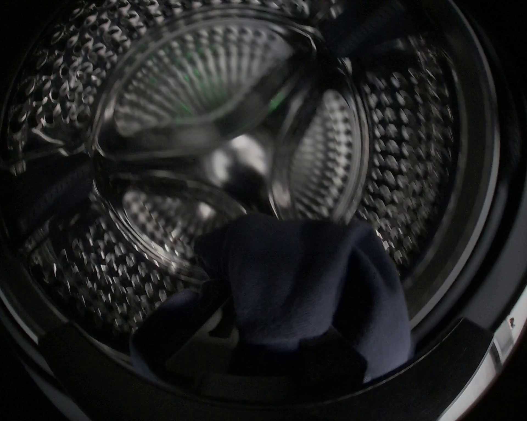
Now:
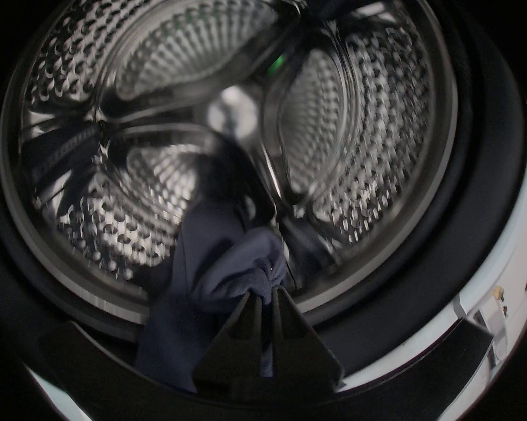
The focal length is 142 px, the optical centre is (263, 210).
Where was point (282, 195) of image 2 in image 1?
hidden
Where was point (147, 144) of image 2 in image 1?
[147, 188]
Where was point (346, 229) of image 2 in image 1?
hidden
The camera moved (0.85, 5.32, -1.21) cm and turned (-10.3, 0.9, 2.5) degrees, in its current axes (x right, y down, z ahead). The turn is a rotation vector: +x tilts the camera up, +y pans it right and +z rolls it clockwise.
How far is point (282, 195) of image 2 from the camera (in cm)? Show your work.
Match in image 1: hidden, so can't triangulate
Estimated depth ≈ 31.7 cm
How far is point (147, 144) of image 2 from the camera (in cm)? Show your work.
Match in image 1: (147, 188)
Lens distortion: too large to triangulate
Estimated depth ≈ 18.9 cm
